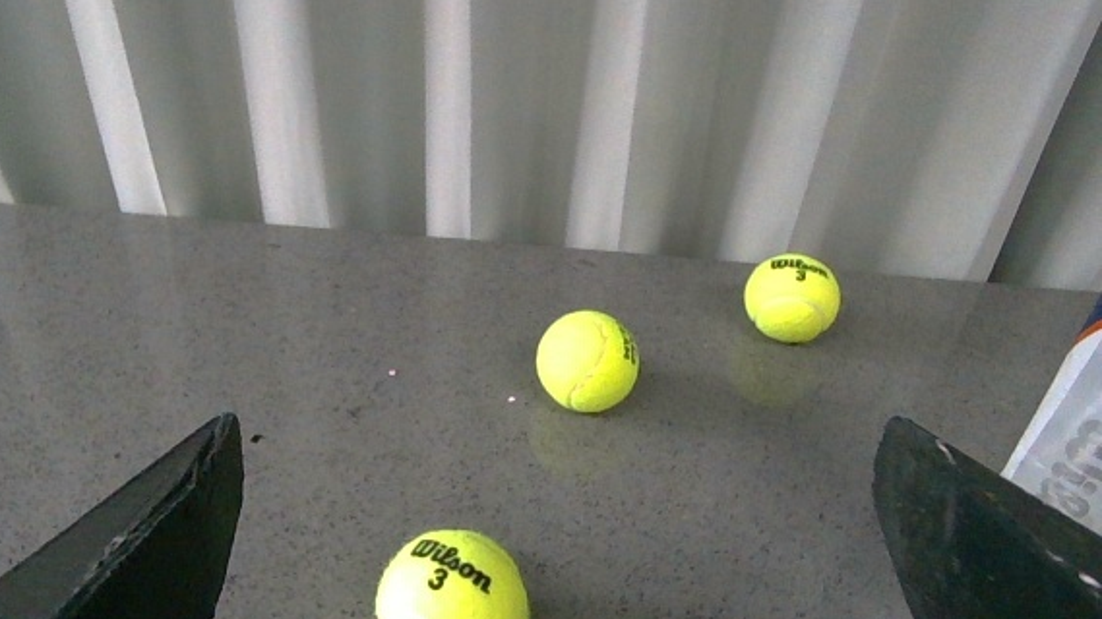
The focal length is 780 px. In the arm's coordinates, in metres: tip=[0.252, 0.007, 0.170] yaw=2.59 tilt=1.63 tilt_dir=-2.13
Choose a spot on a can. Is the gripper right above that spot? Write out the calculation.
Can: pixel (1068, 432)
Where the gripper would land: below the image
Gap right in the image ≈ 0.230 m
Gap up in the image ≈ 0.165 m
Image right, in the arm's axes = (cos(yaw), sin(yaw)) = (cos(2.59), sin(2.59)) = (-0.852, 0.524)
Image up, in the arm's axes = (-sin(yaw), cos(yaw)) = (-0.524, -0.852)
Move = gap right · image right + gap up · image up = 0.230 · (-0.852, 0.524) + 0.165 · (-0.524, -0.852) = (-0.282, -0.020) m
Goal = tip + move = (0.252, 0.007) + (-0.282, -0.020) = (-0.030, -0.013) m
Length of the move = √((-0.282)² + (-0.020)²) = 0.283 m
Lined up (within 0.02 m)? 0.283 ≥ 0.02, so no
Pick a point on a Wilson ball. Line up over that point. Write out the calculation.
Wilson ball: pixel (452, 608)
Where the gripper would land: below the image
Gap right in the image ≈ -0.015 m
Gap up in the image ≈ 0.146 m
Image right, in the arm's axes = (cos(yaw), sin(yaw)) = (cos(2.59), sin(2.59)) = (-0.852, 0.524)
Image up, in the arm's axes = (-sin(yaw), cos(yaw)) = (-0.524, -0.852)
Move = gap right · image right + gap up · image up = -0.015 · (-0.852, 0.524) + 0.146 · (-0.524, -0.852) = (-0.064, -0.132) m
Goal = tip + move = (0.252, 0.007) + (-0.064, -0.132) = (0.188, -0.125) m
Length of the move = √((-0.064)² + (-0.132)²) = 0.147 m
Lined up to begin with (within 0.02 m)? 0.147 ≥ 0.02, so no
